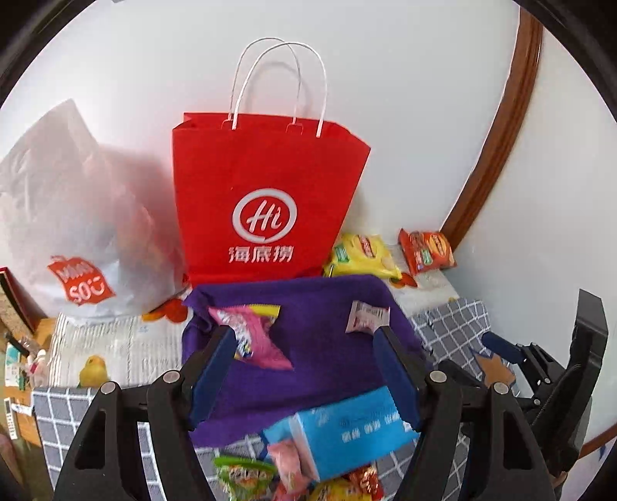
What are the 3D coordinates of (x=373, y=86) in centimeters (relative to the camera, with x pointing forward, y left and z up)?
(29.0, -11.2, 29.5)

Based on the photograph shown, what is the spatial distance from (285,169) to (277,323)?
0.227 m

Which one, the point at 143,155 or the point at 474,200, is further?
the point at 474,200

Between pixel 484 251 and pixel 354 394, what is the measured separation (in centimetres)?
55.9

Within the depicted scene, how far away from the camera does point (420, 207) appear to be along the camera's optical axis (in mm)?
541

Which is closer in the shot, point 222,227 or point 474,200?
point 222,227

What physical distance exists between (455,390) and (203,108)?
371 mm

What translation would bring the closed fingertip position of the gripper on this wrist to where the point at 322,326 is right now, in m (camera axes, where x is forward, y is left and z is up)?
(0.244, -0.029, -0.059)

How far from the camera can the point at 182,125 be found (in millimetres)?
204

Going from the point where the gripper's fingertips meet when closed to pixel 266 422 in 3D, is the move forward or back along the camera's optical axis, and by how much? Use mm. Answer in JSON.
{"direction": "forward", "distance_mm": 94}

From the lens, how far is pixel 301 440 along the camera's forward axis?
0.211 meters

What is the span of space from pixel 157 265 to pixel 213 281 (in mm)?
93

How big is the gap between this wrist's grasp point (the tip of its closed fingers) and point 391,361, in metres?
0.056

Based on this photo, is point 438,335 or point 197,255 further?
point 438,335

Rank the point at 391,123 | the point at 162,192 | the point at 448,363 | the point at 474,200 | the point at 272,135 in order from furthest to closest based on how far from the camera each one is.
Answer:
1. the point at 474,200
2. the point at 391,123
3. the point at 162,192
4. the point at 272,135
5. the point at 448,363

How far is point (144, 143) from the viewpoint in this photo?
24.6 cm

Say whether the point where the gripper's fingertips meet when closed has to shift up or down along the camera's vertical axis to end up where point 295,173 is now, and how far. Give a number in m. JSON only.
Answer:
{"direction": "up", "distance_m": 0.145}

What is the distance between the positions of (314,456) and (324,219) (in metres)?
0.296

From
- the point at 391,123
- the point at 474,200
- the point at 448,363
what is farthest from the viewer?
the point at 474,200

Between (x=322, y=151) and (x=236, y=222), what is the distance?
138 millimetres

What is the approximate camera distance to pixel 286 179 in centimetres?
26.6

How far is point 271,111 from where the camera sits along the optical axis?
0.288 m

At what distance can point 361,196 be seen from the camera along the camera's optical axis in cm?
46.3

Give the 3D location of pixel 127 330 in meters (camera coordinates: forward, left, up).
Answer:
(0.283, 0.274, -0.098)

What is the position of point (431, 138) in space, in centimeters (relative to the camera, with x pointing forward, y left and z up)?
(39.4, -26.8, 27.4)

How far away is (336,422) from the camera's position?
8.50 inches

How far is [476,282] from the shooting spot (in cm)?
56.9
